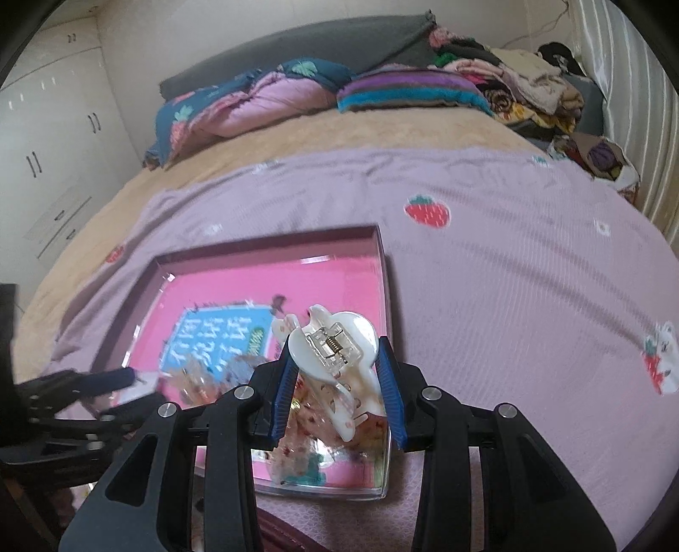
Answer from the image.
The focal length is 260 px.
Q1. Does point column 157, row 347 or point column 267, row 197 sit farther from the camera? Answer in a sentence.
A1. I'd go with point column 267, row 197.

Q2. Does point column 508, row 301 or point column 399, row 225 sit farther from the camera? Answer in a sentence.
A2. I'd go with point column 399, row 225.

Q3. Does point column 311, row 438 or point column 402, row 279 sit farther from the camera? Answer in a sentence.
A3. I'd go with point column 402, row 279.

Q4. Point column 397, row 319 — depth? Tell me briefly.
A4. About 20.9 centimetres.

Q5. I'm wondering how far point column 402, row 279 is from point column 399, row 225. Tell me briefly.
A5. 8.4 centimetres or so.

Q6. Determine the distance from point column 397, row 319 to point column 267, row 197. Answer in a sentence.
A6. It comes to 30.7 centimetres.

